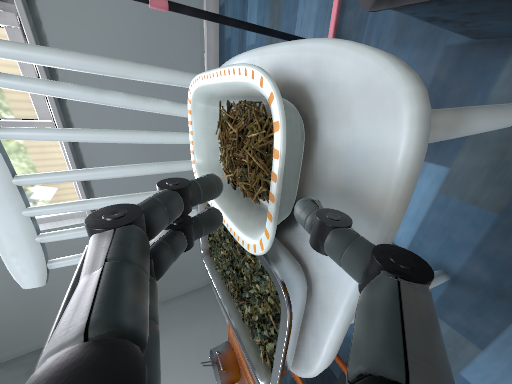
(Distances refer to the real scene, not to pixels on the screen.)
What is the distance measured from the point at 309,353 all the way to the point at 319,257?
13.4 centimetres

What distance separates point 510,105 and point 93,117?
1695 mm

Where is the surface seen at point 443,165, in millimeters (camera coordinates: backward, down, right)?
(-461, -61, 429)

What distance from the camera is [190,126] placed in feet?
1.161

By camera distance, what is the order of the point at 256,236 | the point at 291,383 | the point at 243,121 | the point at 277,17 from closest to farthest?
the point at 256,236, the point at 243,121, the point at 277,17, the point at 291,383

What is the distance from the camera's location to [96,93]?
35.0 cm

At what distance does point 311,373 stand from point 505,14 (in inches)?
19.97

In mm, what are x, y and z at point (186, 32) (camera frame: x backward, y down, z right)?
(-1296, -1026, -447)

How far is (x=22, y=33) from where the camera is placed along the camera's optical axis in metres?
1.025

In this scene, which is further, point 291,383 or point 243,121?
point 291,383

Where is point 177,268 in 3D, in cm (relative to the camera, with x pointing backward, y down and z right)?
(-206.2, 78.3, -80.3)

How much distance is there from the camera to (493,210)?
1.328 feet

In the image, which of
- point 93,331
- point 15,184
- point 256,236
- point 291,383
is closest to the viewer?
point 93,331

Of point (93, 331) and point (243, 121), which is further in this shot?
point (243, 121)

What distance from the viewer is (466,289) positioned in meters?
0.460

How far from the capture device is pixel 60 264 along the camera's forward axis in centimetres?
43.9

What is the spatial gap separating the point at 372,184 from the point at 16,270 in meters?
0.657

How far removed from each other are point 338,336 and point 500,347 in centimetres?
52.0

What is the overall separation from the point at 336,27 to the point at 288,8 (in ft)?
0.969

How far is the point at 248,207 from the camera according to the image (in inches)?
10.80

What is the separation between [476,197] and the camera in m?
0.423

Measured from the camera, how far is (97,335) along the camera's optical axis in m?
0.037

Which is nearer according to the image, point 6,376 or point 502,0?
point 502,0
